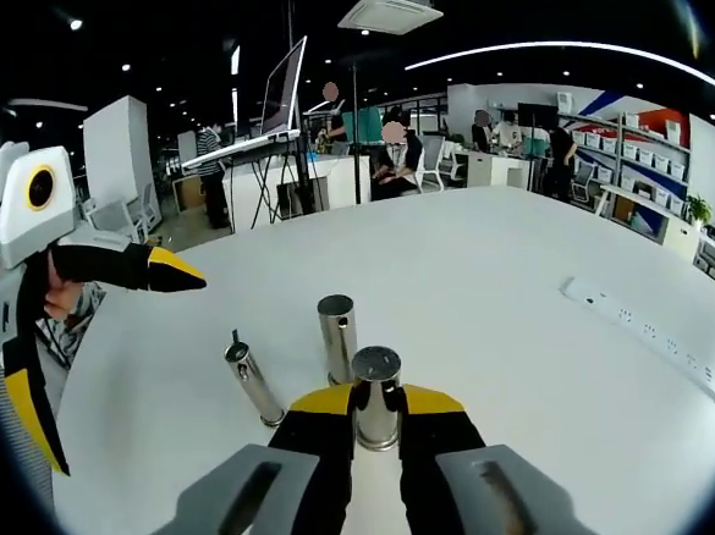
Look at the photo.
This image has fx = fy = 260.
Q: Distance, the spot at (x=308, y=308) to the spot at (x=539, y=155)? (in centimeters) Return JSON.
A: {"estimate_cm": 394.1}
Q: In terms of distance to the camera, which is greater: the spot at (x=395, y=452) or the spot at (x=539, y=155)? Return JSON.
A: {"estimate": "spot at (x=539, y=155)"}
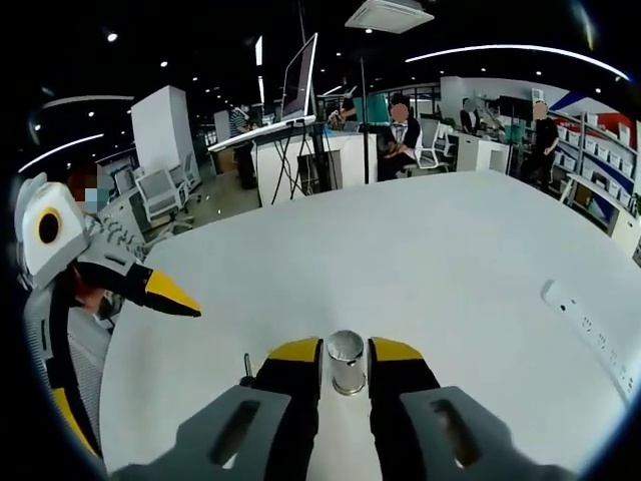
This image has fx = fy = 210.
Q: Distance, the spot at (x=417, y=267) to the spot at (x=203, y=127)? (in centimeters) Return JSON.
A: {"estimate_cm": 507.9}
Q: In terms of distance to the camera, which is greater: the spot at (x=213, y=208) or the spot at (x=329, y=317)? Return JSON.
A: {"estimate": "spot at (x=213, y=208)"}
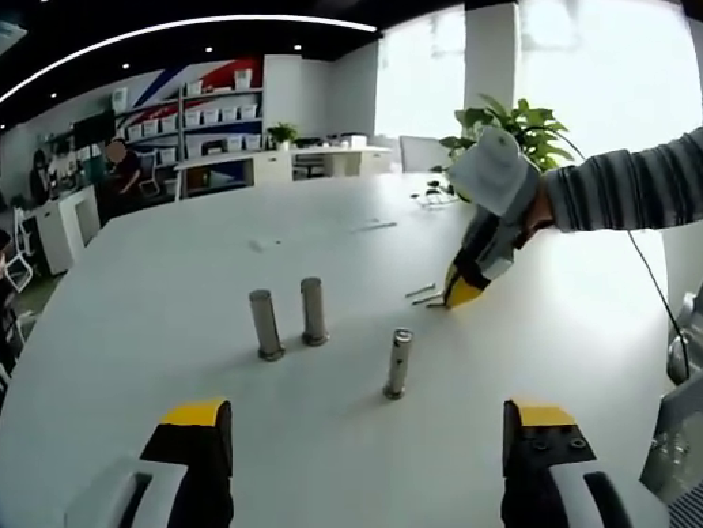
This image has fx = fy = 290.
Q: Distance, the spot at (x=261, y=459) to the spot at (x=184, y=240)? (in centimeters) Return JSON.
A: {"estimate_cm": 50.3}
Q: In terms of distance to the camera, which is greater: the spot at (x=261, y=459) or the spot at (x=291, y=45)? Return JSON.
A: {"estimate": "spot at (x=291, y=45)"}
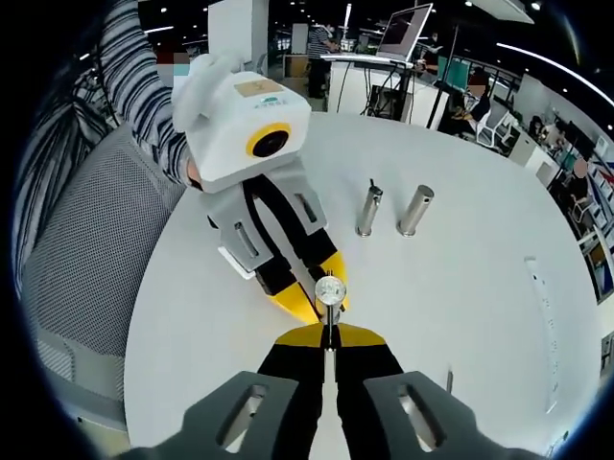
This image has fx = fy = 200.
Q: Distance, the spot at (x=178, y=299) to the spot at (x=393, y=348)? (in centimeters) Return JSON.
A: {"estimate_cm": 21.8}
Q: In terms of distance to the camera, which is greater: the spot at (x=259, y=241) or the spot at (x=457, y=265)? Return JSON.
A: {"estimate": "spot at (x=457, y=265)"}
